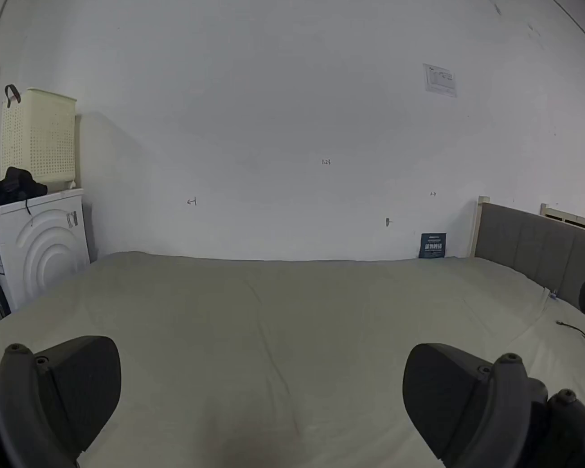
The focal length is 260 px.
depth reading for the surface at (145, 19): 89 centimetres.
depth reading for the surface at (273, 128): 111 centimetres.
depth reading for the surface at (309, 71): 106 centimetres.
